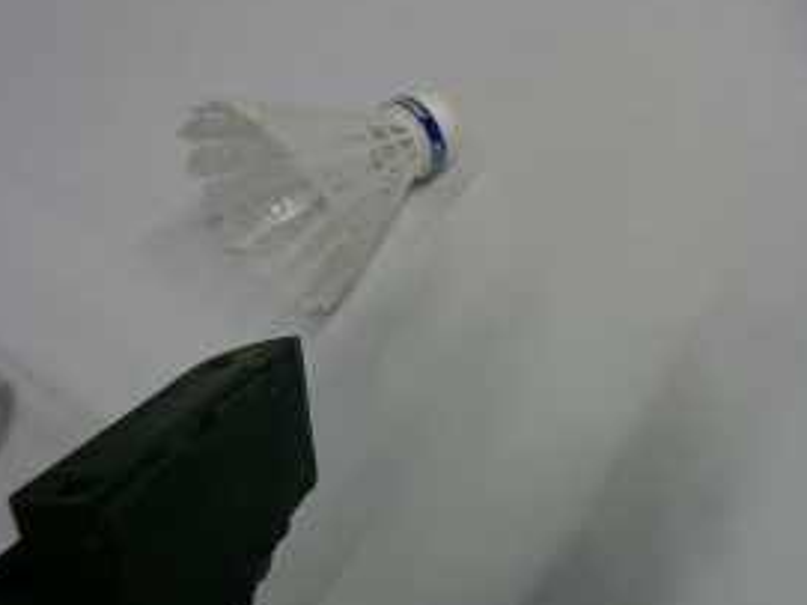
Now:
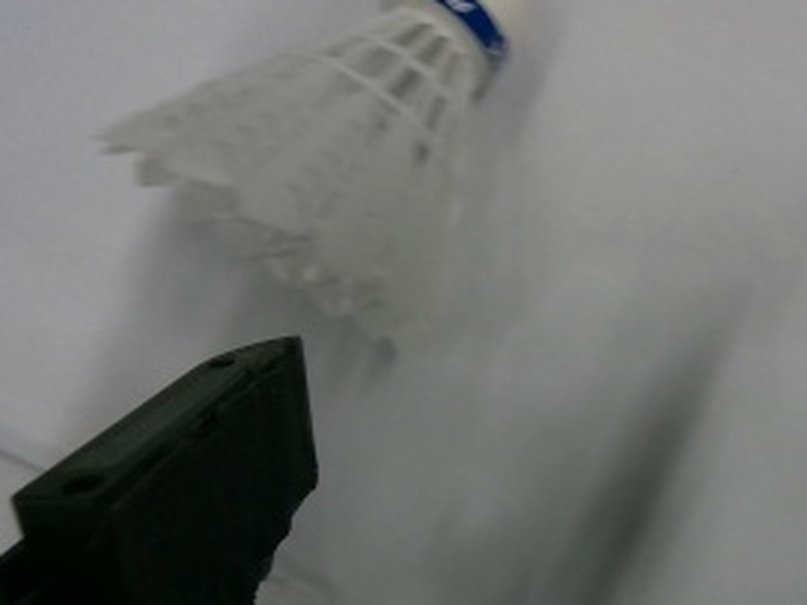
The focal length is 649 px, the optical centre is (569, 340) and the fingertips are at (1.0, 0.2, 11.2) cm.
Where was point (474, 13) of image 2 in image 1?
[428, 119]
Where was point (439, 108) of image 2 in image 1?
[400, 178]
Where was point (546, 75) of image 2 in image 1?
[469, 185]
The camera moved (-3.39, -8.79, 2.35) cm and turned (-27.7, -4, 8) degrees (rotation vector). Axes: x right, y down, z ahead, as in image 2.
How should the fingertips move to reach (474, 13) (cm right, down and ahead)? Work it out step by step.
Match in image 1: (428, 119)
Lens distortion: small
Corrected for the turn = (428, 119) rotated by (27.7, 4, -8) degrees = (368, -302)
Shift in y = -302 - 13 = -315 px
Pixels from centre = -302 - 340 = -642 px
Depth = (focal length * move down - pixels from centre * move ahead) / shift = (649 * (-8.79) - (-642) * 2.35) / (-315) = (-5704.71 - (-1508.7)) / (-315) = -4196.01 / (-315) = 13.3 cm
Right of the camera = (x - centre x) * depth / focal length = (474 - 569) * 13.3 / 649 = -1.9 cm
Down from the camera = (y - centre y) * depth / focal length = (13 - 340) * 13.3 / 649 = -6.7 cm
From the fingertips = (right, down, depth) - fingertips = (-1.9, -6.7, 13.3) - (1.0, 0.2, 11.2) = (-2.9, -6.9, 2.1) cm
Between the fingers? no
